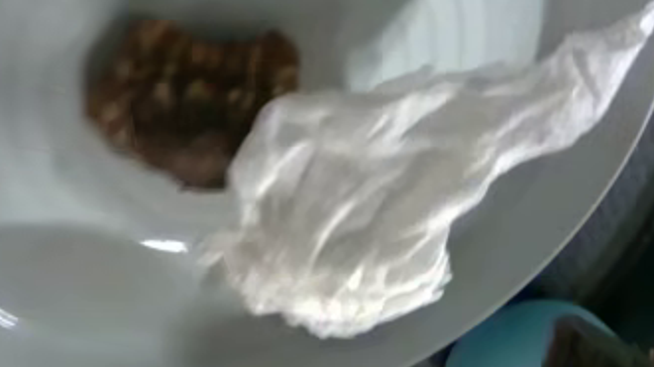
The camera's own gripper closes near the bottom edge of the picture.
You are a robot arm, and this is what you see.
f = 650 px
How far forward of the tool tip is the crumpled tissue at (393, 195), along the tool axis, in centimeters? A rough figure will do. Answer: 3 cm
Is my end effector aligned on the crumpled tissue at (393, 195) inside 4.9 cm? Answer: yes
